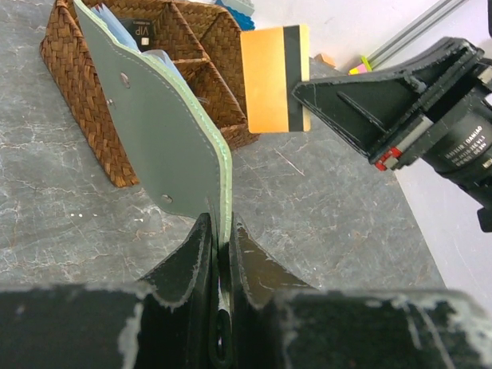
- Pretend the robot grabs the wicker basket located at (x=195, y=53) and brings it to the tan-orange credit card. Does the gripper carry it left or right in the frame?
- Right
- hey, quick one: if someone slid the wicker basket located at (x=195, y=53) over to the tan-orange credit card, would it be getting closer to the camera or farther from it?
- Closer
- Is the tan-orange credit card narrower than 9.5 cm or not? True or false?
- True
